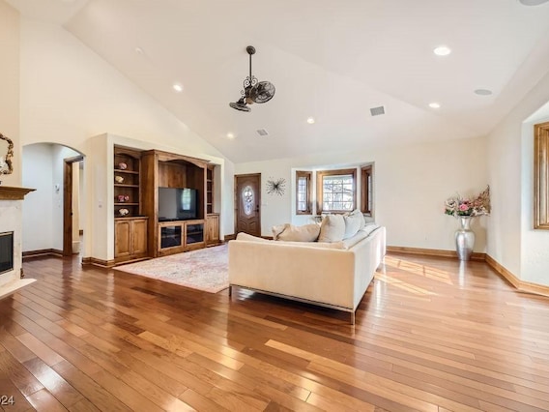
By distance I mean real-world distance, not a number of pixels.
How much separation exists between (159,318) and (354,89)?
4.57m

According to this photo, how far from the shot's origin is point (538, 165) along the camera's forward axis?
139 inches

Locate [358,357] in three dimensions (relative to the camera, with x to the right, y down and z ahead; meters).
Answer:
(0.62, 1.12, 1.99)

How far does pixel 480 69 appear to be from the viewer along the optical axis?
3.09m

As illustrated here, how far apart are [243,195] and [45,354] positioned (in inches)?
270

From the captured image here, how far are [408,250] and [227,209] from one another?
16.9 feet

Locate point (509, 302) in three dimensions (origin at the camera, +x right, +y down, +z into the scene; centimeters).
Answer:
(269, 110, 312)

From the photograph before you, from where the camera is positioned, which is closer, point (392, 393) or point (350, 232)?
point (392, 393)

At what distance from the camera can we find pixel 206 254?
5865 mm

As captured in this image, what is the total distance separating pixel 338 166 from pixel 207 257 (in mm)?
4125

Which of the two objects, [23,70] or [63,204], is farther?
[63,204]

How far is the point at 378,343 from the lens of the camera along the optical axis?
7.19ft

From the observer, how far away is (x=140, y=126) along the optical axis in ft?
19.7

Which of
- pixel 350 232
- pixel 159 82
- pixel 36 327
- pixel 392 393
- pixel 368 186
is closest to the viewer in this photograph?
pixel 392 393

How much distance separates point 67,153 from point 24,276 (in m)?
2.87

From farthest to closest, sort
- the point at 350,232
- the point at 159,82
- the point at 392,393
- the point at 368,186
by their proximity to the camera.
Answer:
the point at 368,186, the point at 159,82, the point at 350,232, the point at 392,393

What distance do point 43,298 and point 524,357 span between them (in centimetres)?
476

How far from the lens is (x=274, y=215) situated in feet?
26.3

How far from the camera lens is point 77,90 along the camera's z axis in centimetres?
497

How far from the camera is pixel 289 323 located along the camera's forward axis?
2547 millimetres

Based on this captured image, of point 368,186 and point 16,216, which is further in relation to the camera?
point 368,186

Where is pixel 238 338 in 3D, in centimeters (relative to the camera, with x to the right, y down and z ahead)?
(-31, 112, 225)

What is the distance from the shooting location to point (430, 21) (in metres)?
2.56
